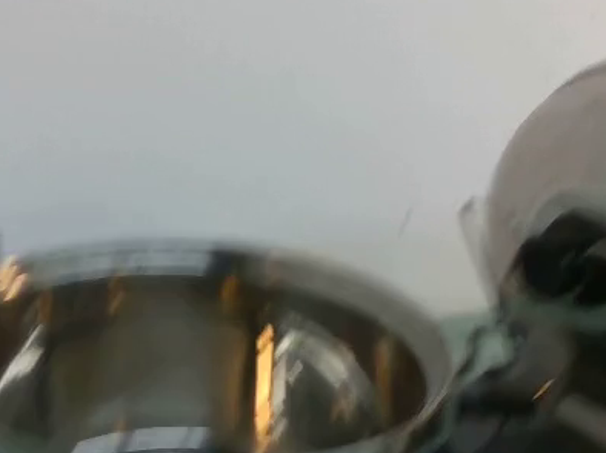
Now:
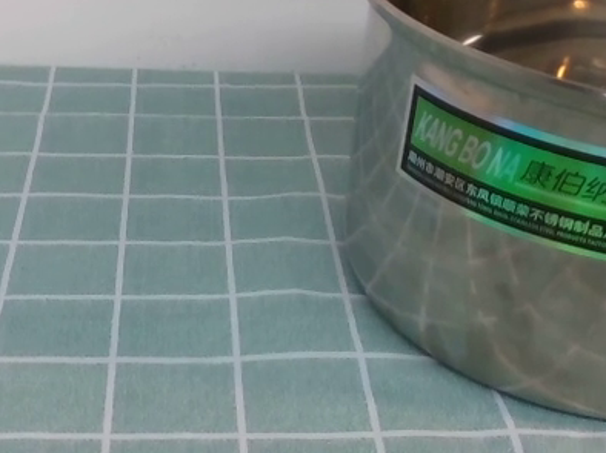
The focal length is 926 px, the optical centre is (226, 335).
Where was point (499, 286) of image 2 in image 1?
out of view
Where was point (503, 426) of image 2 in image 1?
out of view
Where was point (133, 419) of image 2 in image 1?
out of view
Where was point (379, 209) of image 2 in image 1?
out of view
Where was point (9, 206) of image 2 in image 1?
out of view
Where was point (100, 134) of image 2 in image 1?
out of view
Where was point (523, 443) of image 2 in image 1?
out of view
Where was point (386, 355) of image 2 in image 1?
out of view
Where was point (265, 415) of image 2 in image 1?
out of view
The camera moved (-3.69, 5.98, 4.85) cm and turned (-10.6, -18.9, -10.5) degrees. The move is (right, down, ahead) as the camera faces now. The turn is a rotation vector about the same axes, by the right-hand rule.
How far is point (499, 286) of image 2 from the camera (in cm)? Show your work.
In image 1: out of view, so can't triangulate
Depth ~ 33.2 cm
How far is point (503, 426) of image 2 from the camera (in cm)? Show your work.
In image 1: out of view, so can't triangulate
Depth ~ 35.3 cm
